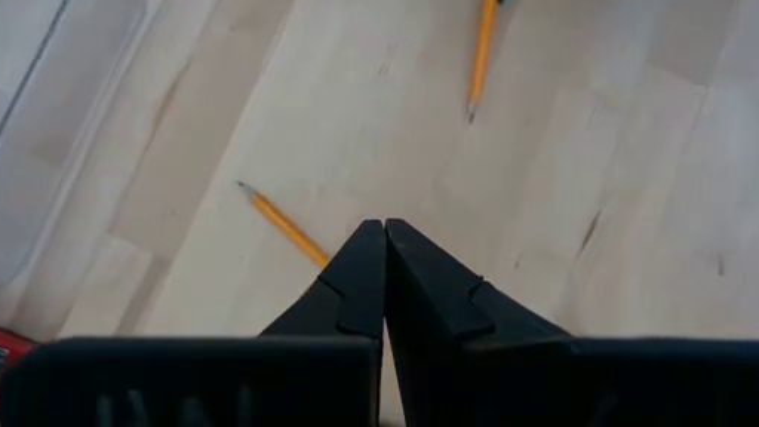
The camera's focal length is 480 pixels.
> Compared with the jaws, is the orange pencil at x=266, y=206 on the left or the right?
left
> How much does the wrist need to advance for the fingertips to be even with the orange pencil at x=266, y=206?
18.1 cm
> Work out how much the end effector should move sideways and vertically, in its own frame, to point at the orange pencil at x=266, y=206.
left: 5.6 cm, down: 7.3 cm
